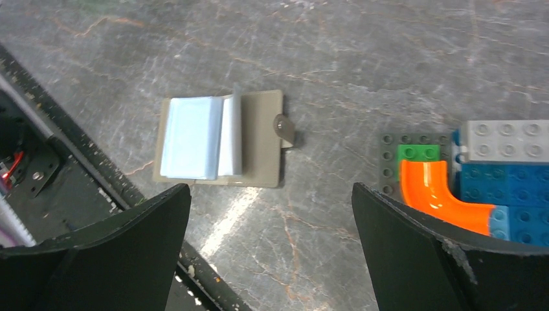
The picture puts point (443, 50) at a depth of twenty-eight centimetres.
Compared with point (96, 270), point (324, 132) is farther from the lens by twenty-two centimetres.
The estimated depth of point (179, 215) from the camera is thirteen centimetres.
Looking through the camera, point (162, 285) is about eleven centimetres away.
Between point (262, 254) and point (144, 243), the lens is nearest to point (144, 243).
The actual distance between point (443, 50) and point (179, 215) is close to twenty-nine centimetres.
